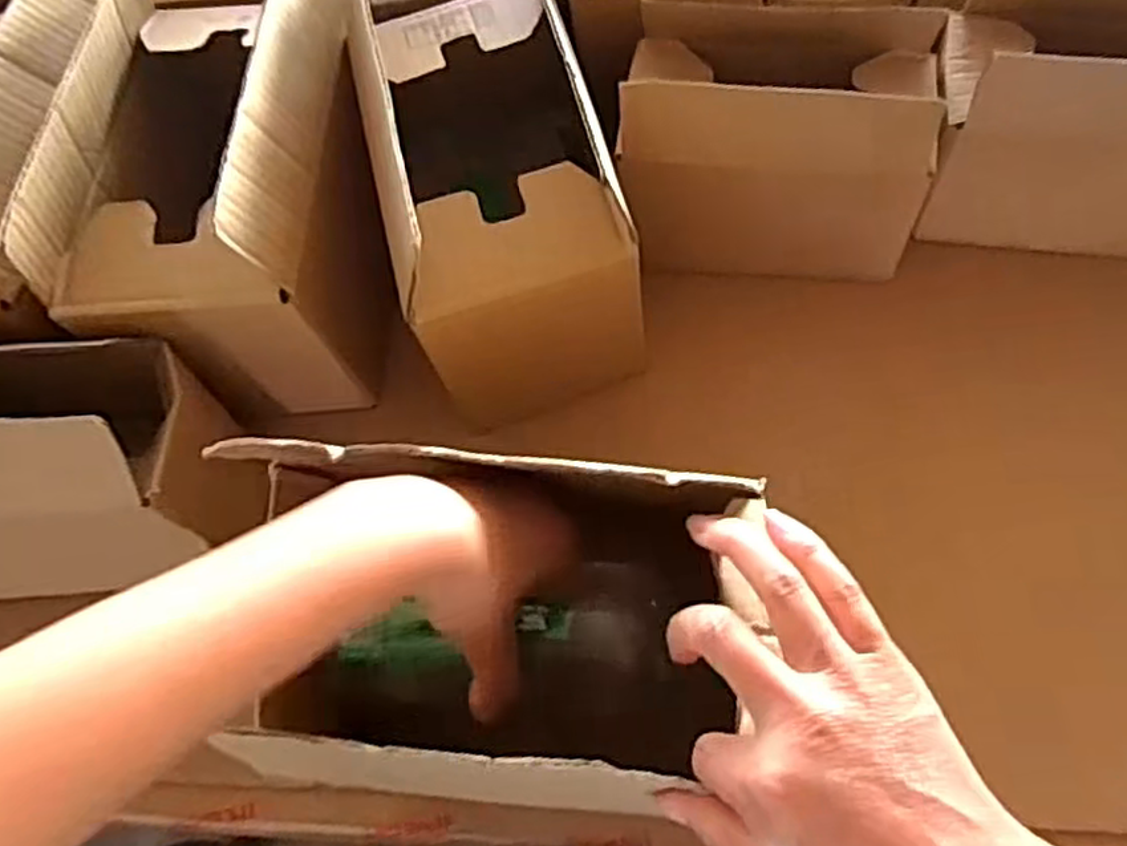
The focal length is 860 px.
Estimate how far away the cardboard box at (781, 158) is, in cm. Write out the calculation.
Endpoints: (615, 142), (939, 140)
Physical size ≈ 21.4 cm
Apparent size = sqrt((939 - 615)^2 + (142 - 140)^2) = 324 px
Depth = focal length * physical size / apparent size = 860 * 21.4 / 324 = 56.8 cm
